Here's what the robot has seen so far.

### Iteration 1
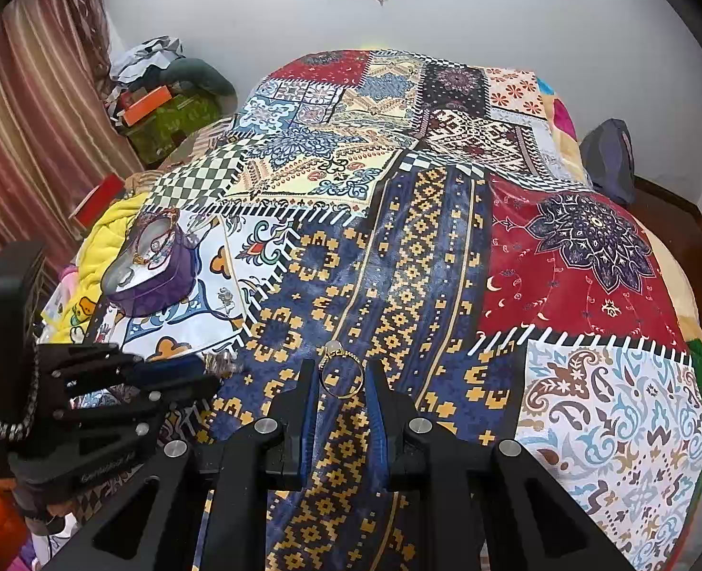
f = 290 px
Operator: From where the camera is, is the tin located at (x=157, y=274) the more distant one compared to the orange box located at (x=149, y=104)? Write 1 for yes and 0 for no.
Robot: 0
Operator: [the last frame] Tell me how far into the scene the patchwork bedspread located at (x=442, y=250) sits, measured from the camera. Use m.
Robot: 0.205

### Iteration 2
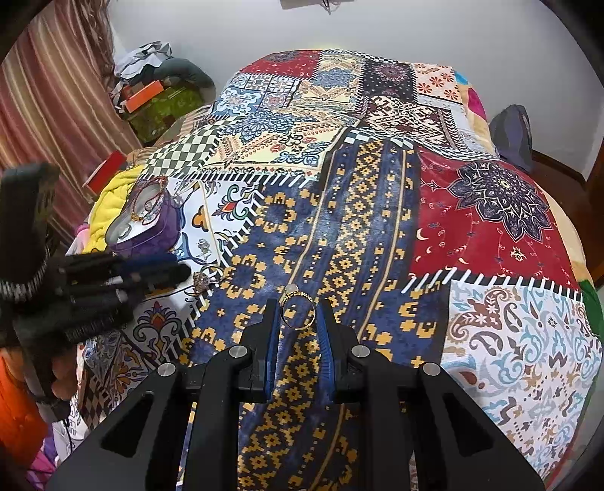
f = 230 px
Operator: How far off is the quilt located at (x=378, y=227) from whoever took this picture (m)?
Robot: 0.189
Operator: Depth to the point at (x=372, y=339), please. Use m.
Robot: 0.122
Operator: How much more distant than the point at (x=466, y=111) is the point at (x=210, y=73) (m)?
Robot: 0.888
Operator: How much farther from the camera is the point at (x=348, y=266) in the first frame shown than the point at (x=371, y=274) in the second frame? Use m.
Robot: 0.050

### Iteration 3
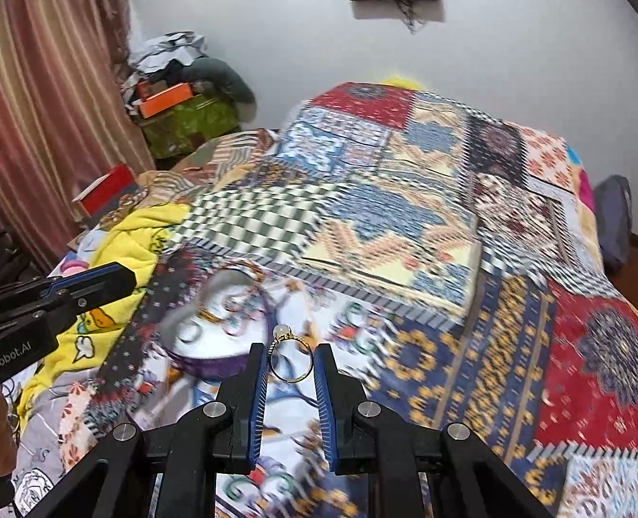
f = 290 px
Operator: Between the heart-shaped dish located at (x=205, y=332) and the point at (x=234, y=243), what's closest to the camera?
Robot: heart-shaped dish located at (x=205, y=332)
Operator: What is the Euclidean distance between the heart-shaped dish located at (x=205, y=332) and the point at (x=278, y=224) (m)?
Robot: 0.152
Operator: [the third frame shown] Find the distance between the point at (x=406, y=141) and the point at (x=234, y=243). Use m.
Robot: 0.449
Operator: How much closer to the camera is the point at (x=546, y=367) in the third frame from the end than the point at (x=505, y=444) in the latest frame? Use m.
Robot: 0.047
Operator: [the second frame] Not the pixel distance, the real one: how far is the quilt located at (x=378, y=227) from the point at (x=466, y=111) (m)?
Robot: 0.520
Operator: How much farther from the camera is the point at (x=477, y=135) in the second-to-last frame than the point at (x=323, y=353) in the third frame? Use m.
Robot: 0.237
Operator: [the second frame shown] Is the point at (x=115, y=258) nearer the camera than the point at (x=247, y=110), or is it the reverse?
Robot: point at (x=115, y=258)
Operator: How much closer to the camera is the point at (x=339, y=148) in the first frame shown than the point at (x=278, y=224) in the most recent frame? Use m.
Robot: 0.054
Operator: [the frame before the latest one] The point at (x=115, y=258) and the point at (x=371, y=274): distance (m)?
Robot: 0.207
